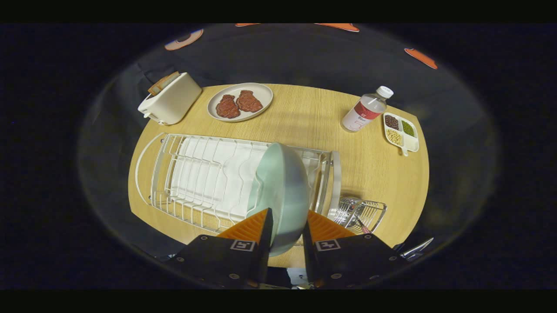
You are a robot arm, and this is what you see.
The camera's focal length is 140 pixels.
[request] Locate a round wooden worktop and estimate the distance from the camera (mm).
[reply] (313, 117), 345 mm
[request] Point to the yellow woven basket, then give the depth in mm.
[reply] not in frame
